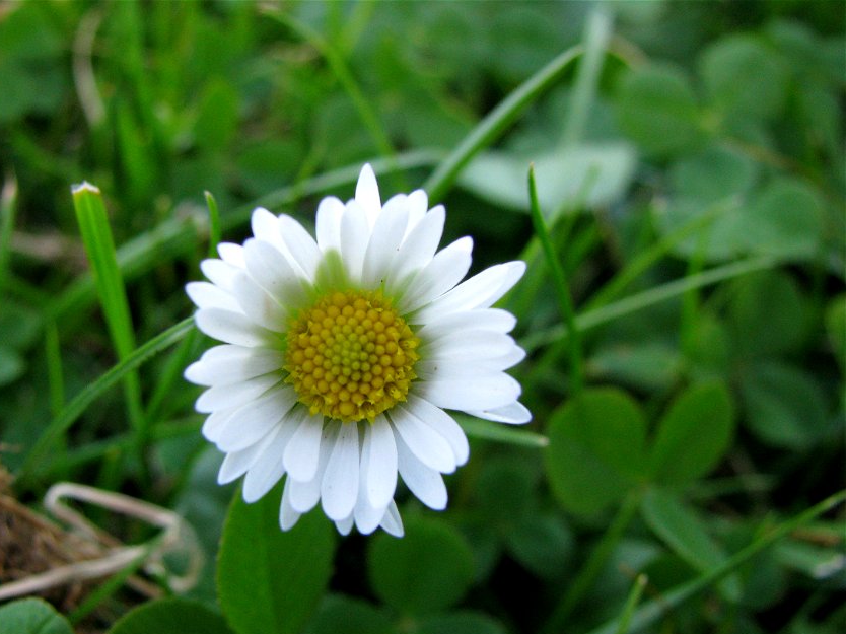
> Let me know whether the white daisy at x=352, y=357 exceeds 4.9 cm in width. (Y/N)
N
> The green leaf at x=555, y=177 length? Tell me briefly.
1.8 cm or so.
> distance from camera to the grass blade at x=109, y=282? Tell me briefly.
10.3 cm or so.
